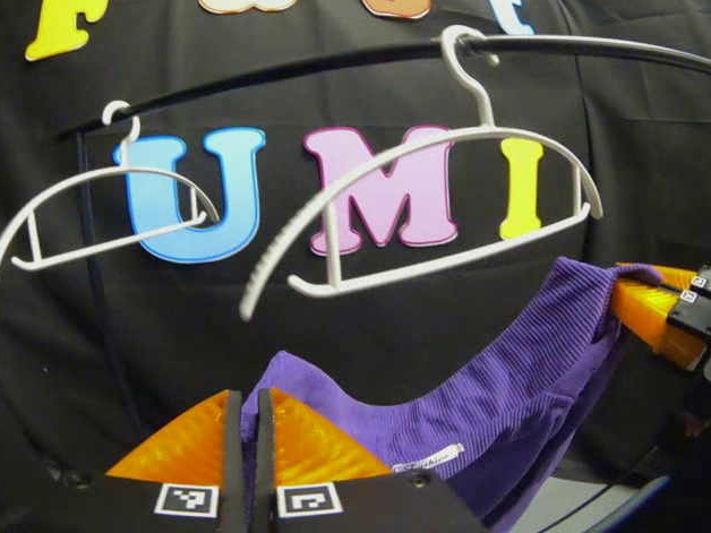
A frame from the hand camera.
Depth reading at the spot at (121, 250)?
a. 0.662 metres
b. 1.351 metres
a
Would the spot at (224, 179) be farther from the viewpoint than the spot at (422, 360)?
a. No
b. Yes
a
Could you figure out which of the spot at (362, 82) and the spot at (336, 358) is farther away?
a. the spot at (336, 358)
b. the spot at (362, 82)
a
